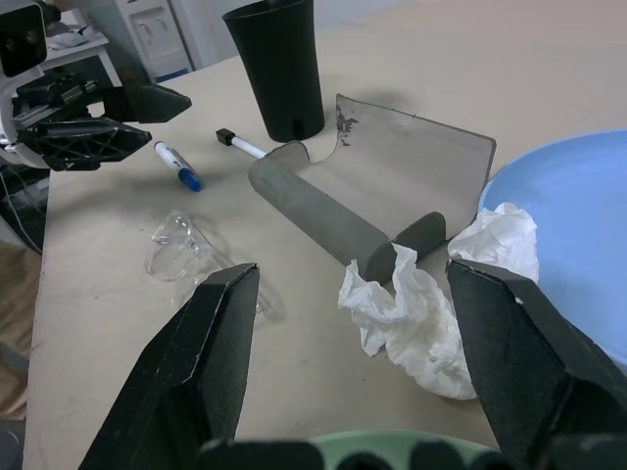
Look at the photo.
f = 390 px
**When you look at this photo, can you tell me which of the two, the markers at pixel (177, 164) or pixel (546, 147), is positioned farther away from the camera that took it?**
Of the markers at pixel (177, 164) and pixel (546, 147), the camera is farther from the markers at pixel (177, 164).

**When you look at this photo, can you tell me which of the two, pixel (526, 334) or pixel (453, 201), is positioned farther away from the camera that took it?**
Of pixel (526, 334) and pixel (453, 201), the camera is farther from pixel (453, 201).

**When you look at this photo, can you tell me which of the two, pixel (54, 426) or pixel (128, 251), is positioned farther away from the camera that took it?**
Of pixel (54, 426) and pixel (128, 251), the camera is farther from pixel (128, 251).

**When you look at this photo, can you tell me which of the two, pixel (343, 161) or pixel (551, 160), is positioned farther away from the camera that took it?**
Of pixel (343, 161) and pixel (551, 160), the camera is farther from pixel (343, 161).

**Please determine how far apart pixel (343, 161) and the markers at pixel (177, 164) are. (Unit: cm)**
Going straight from pixel (343, 161) to the markers at pixel (177, 164) covers 15.9cm.

**What is the direct line distance between pixel (551, 160) and pixel (546, 147)? (Unit: cm)**
A string stretched from pixel (551, 160) to pixel (546, 147) would measure 0.9cm.

